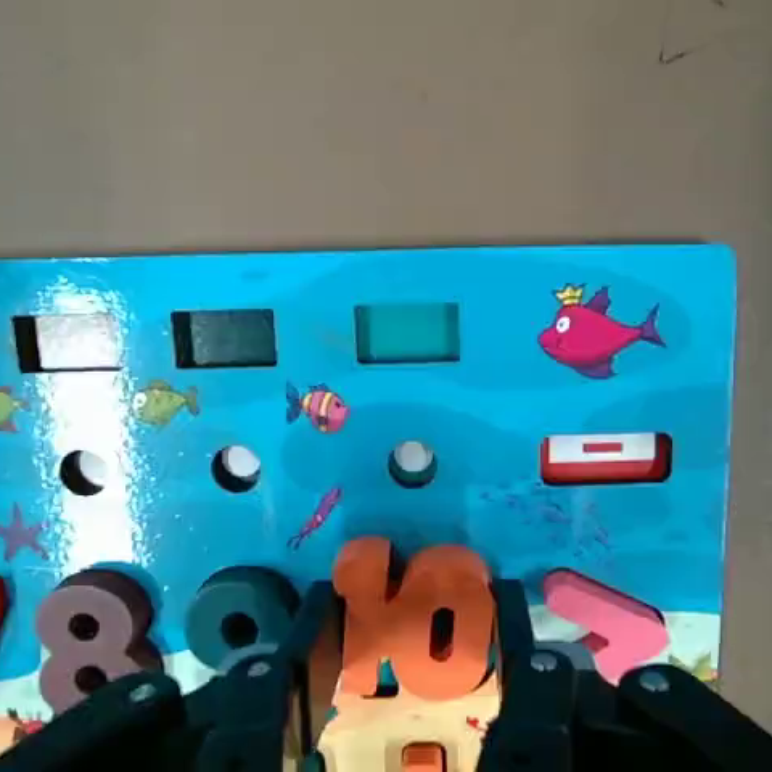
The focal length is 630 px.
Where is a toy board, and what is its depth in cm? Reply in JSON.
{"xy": [161, 422], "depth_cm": 15.7}
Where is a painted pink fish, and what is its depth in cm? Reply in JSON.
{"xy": [584, 338], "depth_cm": 15.5}
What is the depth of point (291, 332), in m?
0.15
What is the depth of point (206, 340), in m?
0.15
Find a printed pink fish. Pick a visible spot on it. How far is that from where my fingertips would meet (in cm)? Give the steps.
Where the fingertips would meet: at (421, 607), depth ≈ 15.6 cm
Printed pink fish: at (322, 406), depth ≈ 15.7 cm
Forward = object depth - fingertip depth = 15.7 - 15.6 = 0.1 cm
Right of the fingertips ≈ -2.5 cm
Down from the fingertips ≈ -5.0 cm
Straight-line distance = sqrt(forward^2 + right^2 + down^2) = sqrt(0.1^2 + (-2.5)^2 + (-5.0)^2) = 5.6 cm
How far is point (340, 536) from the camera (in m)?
0.16
